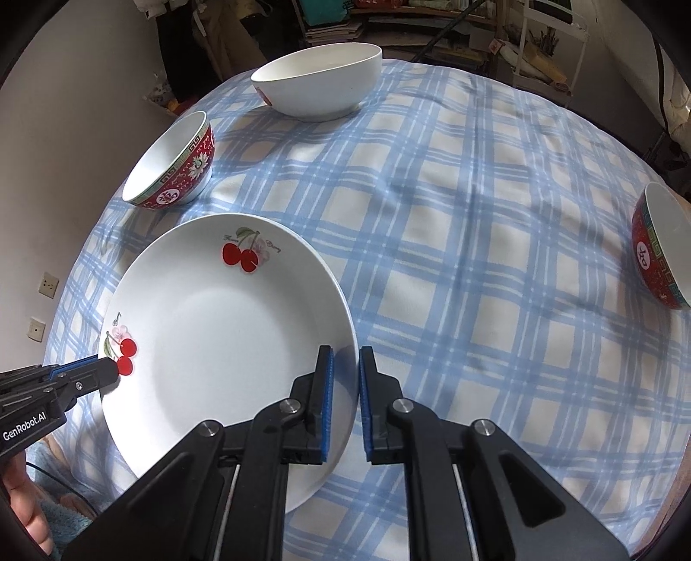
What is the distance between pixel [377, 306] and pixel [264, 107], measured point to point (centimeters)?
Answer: roughly 28.4 cm
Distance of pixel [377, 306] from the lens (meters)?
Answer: roughly 0.154 m
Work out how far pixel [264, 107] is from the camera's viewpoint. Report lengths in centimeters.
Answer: roughly 26.5 cm
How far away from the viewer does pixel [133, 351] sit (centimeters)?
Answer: roughly 14.7 cm
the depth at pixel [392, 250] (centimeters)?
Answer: roughly 16.4 cm
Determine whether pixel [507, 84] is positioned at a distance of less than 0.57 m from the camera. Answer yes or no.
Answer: yes
